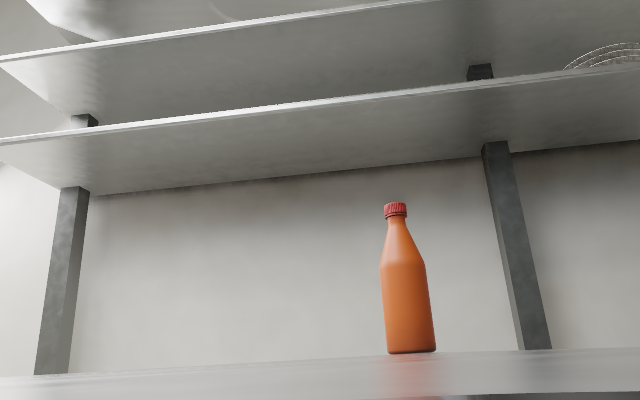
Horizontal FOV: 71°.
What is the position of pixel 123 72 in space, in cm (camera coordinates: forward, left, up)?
(164.8, 72.3, 46.9)

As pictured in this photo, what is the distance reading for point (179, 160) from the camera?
5.305ft

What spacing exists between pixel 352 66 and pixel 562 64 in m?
0.829

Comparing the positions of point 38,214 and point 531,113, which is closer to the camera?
point 531,113

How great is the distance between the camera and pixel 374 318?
1.591 metres

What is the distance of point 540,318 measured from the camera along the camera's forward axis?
140.4cm

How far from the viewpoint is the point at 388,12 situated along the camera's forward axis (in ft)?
4.702

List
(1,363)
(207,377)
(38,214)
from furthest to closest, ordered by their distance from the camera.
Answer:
(38,214) > (1,363) > (207,377)

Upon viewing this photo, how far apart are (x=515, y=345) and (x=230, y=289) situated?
3.360 ft

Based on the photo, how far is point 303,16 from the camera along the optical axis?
1.441 meters

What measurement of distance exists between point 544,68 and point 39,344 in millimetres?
2160

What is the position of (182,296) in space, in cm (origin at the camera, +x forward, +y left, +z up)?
(171.2, 52.6, -36.9)

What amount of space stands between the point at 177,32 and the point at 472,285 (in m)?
1.331

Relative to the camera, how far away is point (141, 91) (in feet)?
5.800

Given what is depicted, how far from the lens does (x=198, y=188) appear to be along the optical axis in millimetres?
1852

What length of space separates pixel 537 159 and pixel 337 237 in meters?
0.814

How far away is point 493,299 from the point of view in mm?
1558

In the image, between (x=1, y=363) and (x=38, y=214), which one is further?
(x=38, y=214)

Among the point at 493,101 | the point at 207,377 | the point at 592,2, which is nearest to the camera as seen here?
the point at 207,377

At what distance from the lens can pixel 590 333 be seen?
4.867 ft

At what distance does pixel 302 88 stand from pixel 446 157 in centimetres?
63.3

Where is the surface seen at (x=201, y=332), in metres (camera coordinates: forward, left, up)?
(1.658, 0.439, -0.490)

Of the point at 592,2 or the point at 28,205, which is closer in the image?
the point at 592,2
